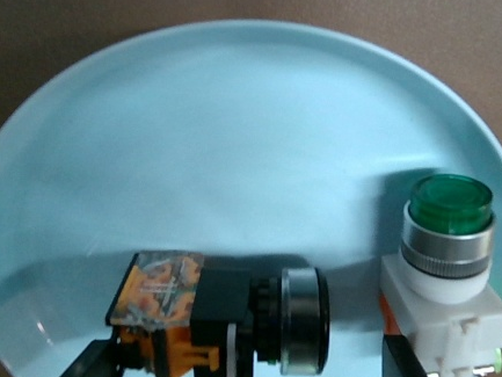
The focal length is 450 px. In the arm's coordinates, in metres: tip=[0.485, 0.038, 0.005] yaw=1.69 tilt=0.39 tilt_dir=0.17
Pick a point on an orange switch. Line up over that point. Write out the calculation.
Orange switch: at (217, 317)
Going straight down, the gripper lands at: (253, 326)
Gap right in the picture ≈ -0.008 m
Gap up in the picture ≈ 0.032 m
Picture right, in the arm's axes = (cos(yaw), sin(yaw)) = (cos(1.69), sin(1.69)) = (-0.119, 0.993)
Picture up, in the arm's axes = (-sin(yaw), cos(yaw)) = (-0.993, -0.119)
Move = gap right * picture right + gap up * picture up = -0.008 * (-0.119, 0.993) + 0.032 * (-0.993, -0.119) = (-0.031, -0.012) m
Goal = tip + move = (0.485, 0.038) + (-0.031, -0.012) = (0.454, 0.026) m
Length of the move = sqrt((-0.031)^2 + (-0.012)^2) = 0.033 m
Lined up already (within 0.02 m)? 0.033 >= 0.02, so no
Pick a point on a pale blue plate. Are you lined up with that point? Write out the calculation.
Pale blue plate: at (230, 136)
Going straight down, the gripper lands at: (253, 326)
Gap right in the picture ≈ -0.004 m
Gap up in the picture ≈ 0.078 m
Picture right, in the arm's axes = (cos(yaw), sin(yaw)) = (cos(1.69), sin(1.69)) = (-0.119, 0.993)
Picture up, in the arm's axes = (-sin(yaw), cos(yaw)) = (-0.993, -0.119)
Move = gap right * picture right + gap up * picture up = -0.004 * (-0.119, 0.993) + 0.078 * (-0.993, -0.119) = (-0.077, -0.013) m
Goal = tip + move = (0.485, 0.038) + (-0.077, -0.013) = (0.408, 0.025) m
Length of the move = sqrt((-0.077)^2 + (-0.013)^2) = 0.078 m
Lined up (within 0.02 m)? 0.078 >= 0.02, so no
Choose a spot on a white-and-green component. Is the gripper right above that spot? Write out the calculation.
White-and-green component: at (446, 262)
Going straight down, the gripper lands at: (253, 326)
Gap right in the picture ≈ 0.061 m
Gap up in the picture ≈ 0.044 m
Picture right, in the arm's axes = (cos(yaw), sin(yaw)) = (cos(1.69), sin(1.69)) = (-0.119, 0.993)
Picture up, in the arm's axes = (-sin(yaw), cos(yaw)) = (-0.993, -0.119)
Move = gap right * picture right + gap up * picture up = 0.061 * (-0.119, 0.993) + 0.044 * (-0.993, -0.119) = (-0.051, 0.055) m
Goal = tip + move = (0.485, 0.038) + (-0.051, 0.055) = (0.434, 0.093) m
Length of the move = sqrt((-0.051)^2 + 0.055^2) = 0.075 m
Lined up (within 0.02 m)? 0.075 >= 0.02, so no
